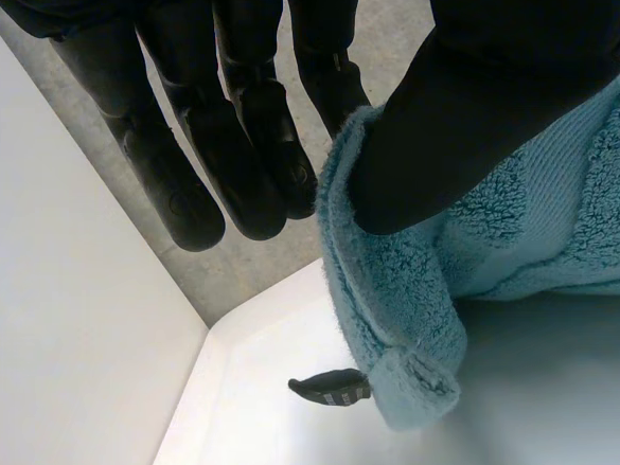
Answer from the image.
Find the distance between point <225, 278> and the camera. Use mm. Roughly 671 mm.
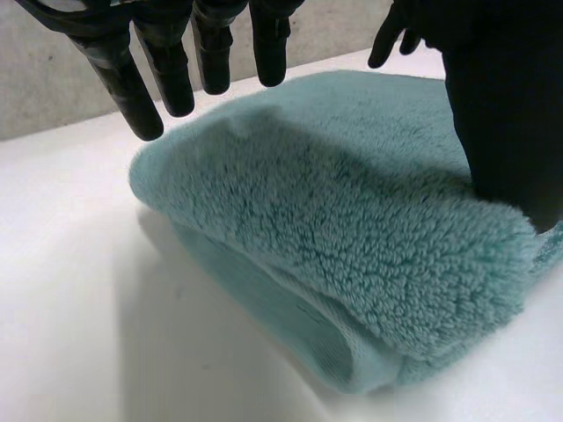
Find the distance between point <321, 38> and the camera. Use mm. Roughly 703 mm.
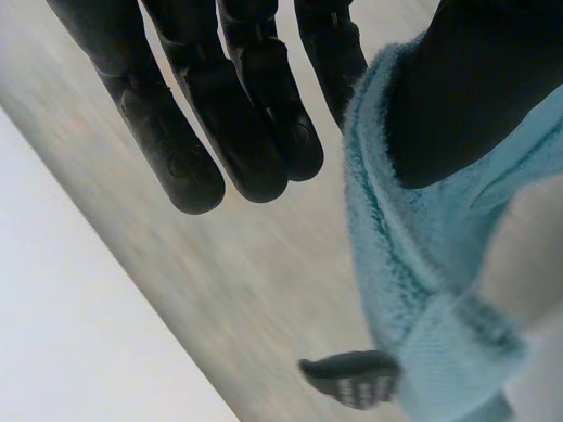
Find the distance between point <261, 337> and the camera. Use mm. Roughly 588 mm.
